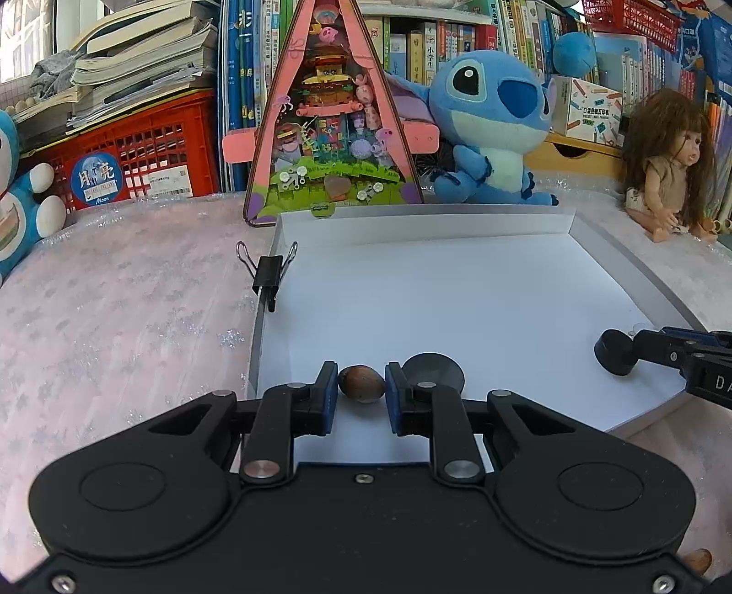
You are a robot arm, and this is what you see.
Prompt: hey which is further back, the black binder clip at pixel (270,272) or the pink triangular toy house at pixel (334,119)
(1) the black binder clip (2) the pink triangular toy house
Response: 2

Prompt: I'm wondering how far the pink triangular toy house at pixel (334,119) is from the brown nut at pixel (362,385).
(1) 124mm (2) 257mm
Response: 2

Prompt: What's the camera depth reading for the black disc at pixel (435,368)?
(1) 38mm (2) 363mm (3) 80mm (4) 170mm
Response: 4

Prompt: Tell me the distance from the viewpoint to the spot at pixel (489,415).
(1) 89mm (2) 189mm
Response: 1

Prompt: The white shallow tray at pixel (458,293) or the red crate at pixel (137,156), which one's closer?
(1) the red crate (2) the white shallow tray
Response: 2

Prompt: Which object, the brown nut at pixel (362,385) or the spot at pixel (271,192), has more distance to the camera?
(1) the brown nut at pixel (362,385) (2) the spot at pixel (271,192)
Response: 2

